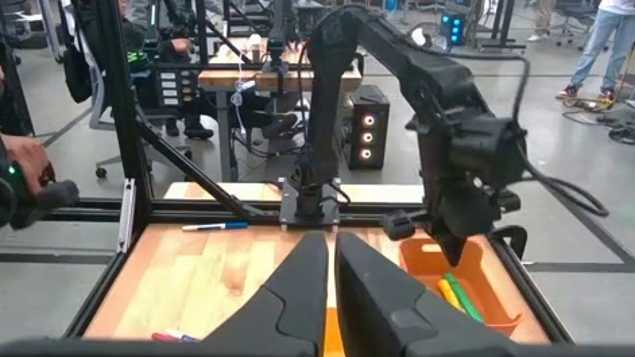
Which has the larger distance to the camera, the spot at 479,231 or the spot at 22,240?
The spot at 22,240

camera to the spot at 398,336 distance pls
0.06 m

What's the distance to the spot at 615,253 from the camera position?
2.14 m

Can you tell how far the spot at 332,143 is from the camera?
0.83 m

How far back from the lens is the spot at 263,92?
2.07 m

